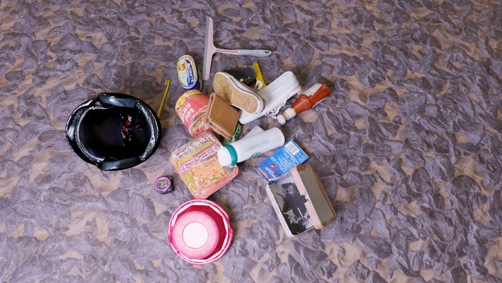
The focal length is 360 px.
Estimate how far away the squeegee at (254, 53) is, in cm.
134.0
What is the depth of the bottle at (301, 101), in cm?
122.7
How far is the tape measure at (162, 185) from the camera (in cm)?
113.8
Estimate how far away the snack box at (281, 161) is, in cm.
115.9
